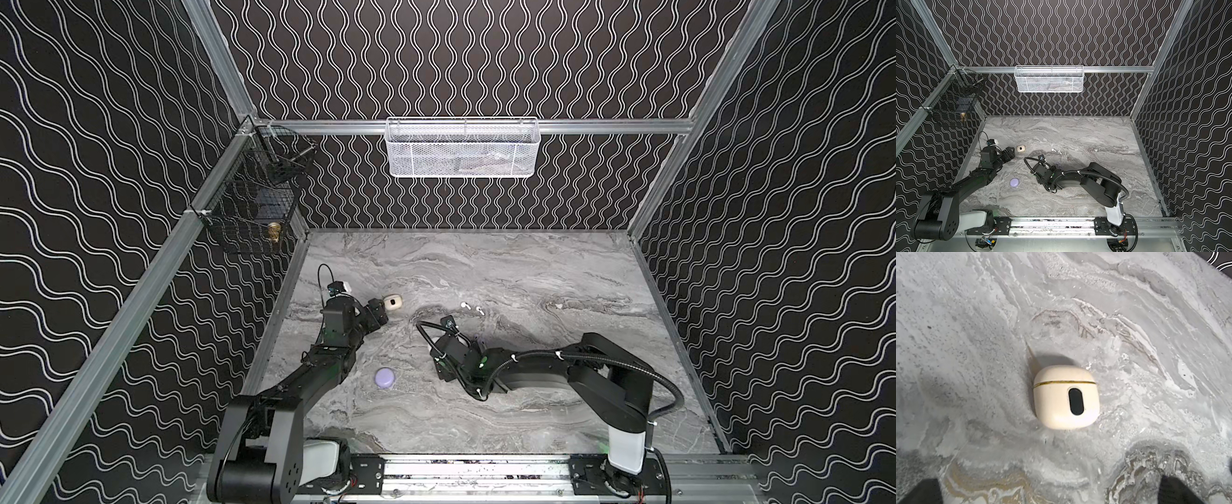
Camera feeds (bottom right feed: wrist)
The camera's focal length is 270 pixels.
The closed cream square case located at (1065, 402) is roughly 5 cm across.
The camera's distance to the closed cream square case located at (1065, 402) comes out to 20 cm.
